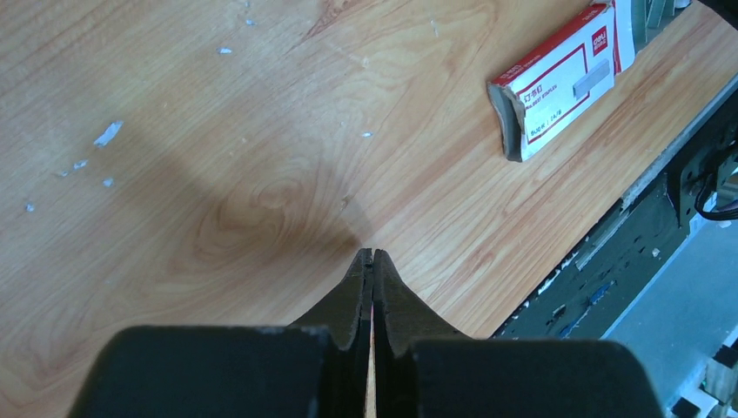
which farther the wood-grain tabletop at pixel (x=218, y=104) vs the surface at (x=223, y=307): the surface at (x=223, y=307)
